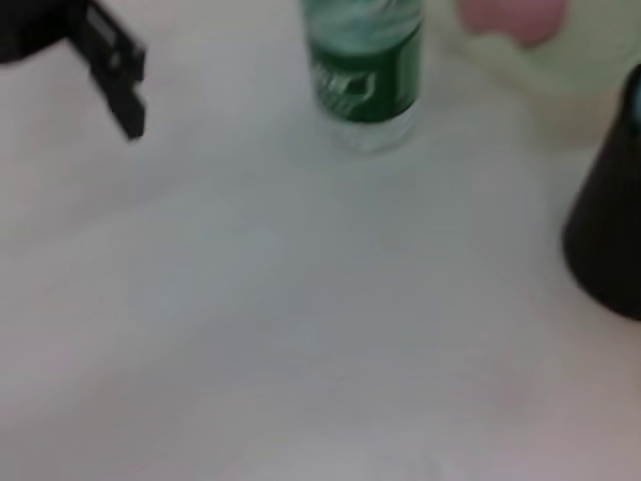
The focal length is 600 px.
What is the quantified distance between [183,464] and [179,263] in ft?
0.340

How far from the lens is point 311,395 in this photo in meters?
0.286

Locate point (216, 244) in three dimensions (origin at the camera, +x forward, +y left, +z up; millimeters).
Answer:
(331, 60, -1)

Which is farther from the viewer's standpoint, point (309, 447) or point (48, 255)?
point (48, 255)

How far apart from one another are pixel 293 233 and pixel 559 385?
0.151m

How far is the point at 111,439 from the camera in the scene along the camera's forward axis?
0.934 ft

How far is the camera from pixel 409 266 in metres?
0.314

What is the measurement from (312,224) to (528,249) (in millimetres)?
113

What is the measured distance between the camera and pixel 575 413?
271 millimetres

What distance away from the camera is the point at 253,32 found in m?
0.417

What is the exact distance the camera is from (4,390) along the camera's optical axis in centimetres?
30.2

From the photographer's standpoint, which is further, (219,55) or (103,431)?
(219,55)

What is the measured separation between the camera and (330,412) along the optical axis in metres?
0.281

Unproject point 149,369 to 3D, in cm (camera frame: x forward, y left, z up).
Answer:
(30.0, 8.7, -6.3)

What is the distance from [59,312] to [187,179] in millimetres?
99

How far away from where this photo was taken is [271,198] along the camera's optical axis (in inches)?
13.47

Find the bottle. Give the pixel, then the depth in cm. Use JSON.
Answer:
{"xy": [366, 70], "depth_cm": 29.8}

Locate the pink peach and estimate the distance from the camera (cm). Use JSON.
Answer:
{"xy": [511, 20], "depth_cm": 35.8}

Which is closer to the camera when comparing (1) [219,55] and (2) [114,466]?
(2) [114,466]
